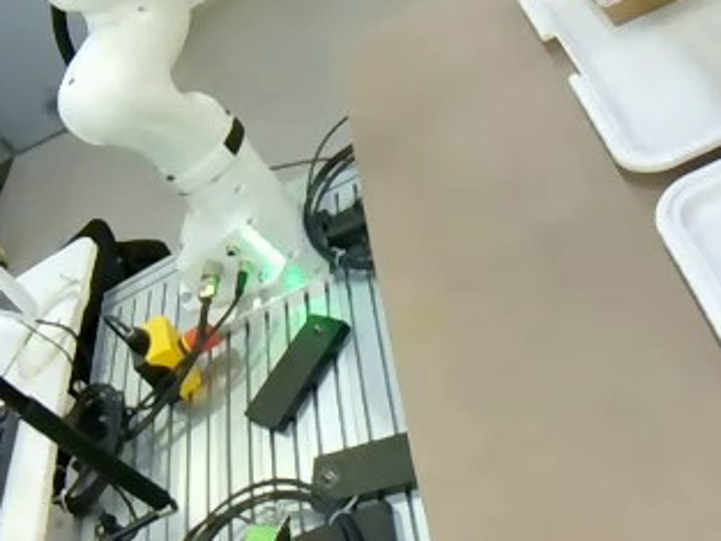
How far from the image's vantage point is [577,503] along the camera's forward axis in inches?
20.57

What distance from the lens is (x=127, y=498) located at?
96.2cm

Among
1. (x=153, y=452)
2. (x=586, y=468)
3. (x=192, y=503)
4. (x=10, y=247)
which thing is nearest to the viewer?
(x=586, y=468)

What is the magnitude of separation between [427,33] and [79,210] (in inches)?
106.21

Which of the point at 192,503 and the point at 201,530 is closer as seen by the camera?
the point at 201,530

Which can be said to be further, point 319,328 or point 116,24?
point 319,328

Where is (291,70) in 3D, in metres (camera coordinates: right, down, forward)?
(-0.275, -0.762, 3.133)

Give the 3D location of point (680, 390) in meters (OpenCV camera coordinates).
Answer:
(0.218, 0.082, 0.537)

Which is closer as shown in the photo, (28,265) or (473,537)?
(473,537)

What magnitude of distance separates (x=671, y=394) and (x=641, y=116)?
305 mm

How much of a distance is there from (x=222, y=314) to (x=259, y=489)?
271 mm

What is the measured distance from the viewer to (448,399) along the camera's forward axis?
25.11 inches

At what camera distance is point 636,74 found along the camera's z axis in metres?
0.777

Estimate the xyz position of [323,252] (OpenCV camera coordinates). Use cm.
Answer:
(-4.7, -2.3, 105.9)

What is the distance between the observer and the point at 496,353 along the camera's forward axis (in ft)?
2.121

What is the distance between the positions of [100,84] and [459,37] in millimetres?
435

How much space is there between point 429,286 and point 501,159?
158 mm

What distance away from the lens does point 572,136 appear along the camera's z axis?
77.2 centimetres

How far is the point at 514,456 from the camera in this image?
572 mm

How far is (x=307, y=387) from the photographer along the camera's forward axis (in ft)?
3.080

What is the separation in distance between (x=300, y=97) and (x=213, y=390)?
6.777ft

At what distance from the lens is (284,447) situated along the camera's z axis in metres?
0.906

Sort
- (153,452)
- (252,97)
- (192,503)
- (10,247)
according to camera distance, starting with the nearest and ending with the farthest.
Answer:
(192,503), (153,452), (252,97), (10,247)
